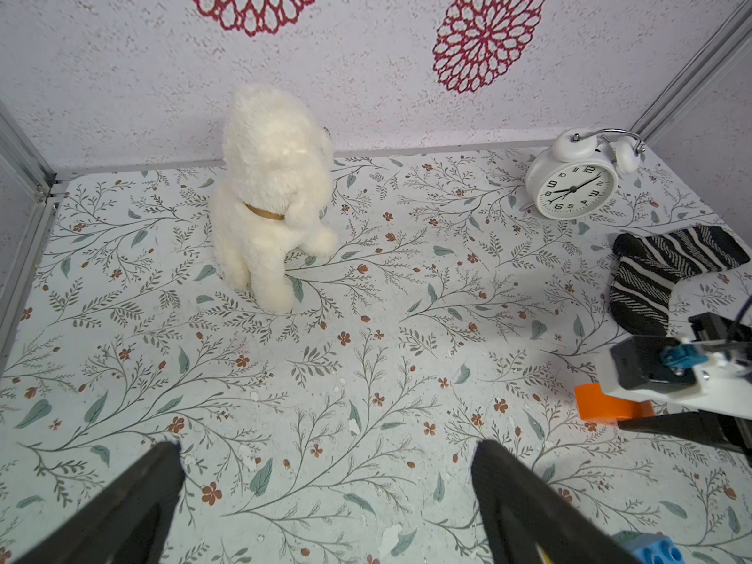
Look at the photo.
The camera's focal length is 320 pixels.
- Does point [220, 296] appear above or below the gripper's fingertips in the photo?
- above
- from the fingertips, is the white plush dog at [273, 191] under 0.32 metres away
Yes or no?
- yes
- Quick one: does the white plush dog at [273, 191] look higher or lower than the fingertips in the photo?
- higher
